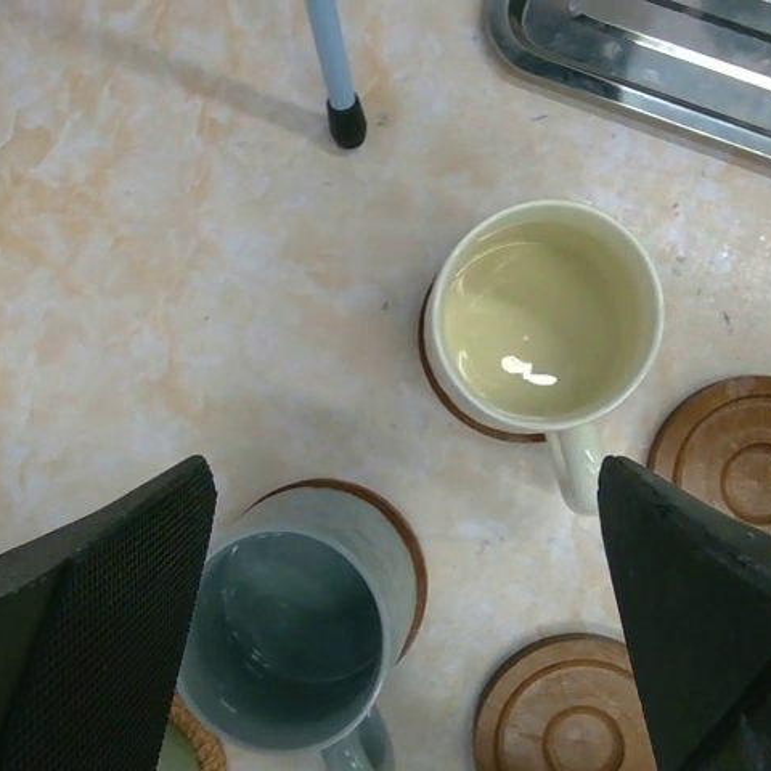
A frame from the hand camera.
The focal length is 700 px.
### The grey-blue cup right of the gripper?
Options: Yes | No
No

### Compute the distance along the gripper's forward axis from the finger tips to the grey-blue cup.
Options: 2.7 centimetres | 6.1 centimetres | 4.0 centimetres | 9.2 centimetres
6.1 centimetres

